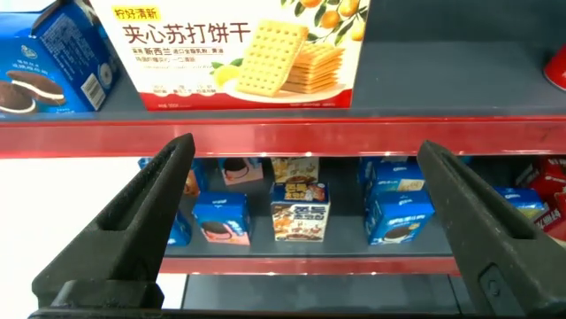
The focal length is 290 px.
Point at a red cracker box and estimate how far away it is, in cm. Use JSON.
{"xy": [217, 54], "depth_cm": 24.2}
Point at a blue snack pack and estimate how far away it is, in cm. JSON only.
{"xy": [401, 209], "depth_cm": 53.5}
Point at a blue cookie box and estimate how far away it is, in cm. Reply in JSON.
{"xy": [56, 49], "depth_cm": 24.7}
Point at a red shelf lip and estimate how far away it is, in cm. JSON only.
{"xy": [345, 136], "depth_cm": 29.5}
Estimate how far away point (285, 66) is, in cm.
25.1
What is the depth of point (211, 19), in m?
0.219
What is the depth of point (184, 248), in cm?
63.1
